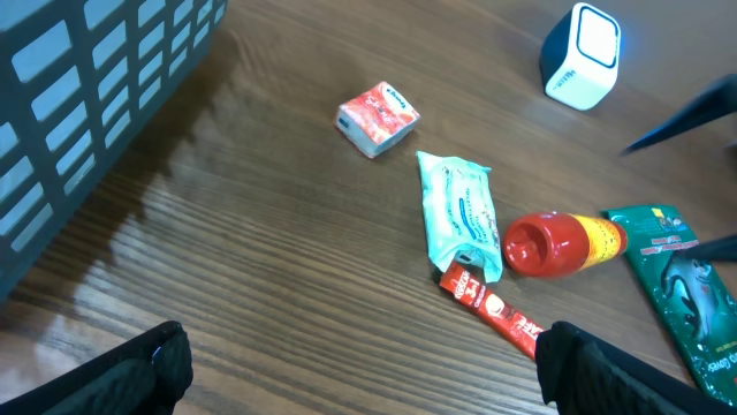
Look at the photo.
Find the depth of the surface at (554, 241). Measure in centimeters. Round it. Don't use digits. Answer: Thirty-two centimetres.
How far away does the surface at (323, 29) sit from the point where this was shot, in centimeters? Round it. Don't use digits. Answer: Forty-three centimetres.
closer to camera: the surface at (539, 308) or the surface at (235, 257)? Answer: The surface at (235, 257).
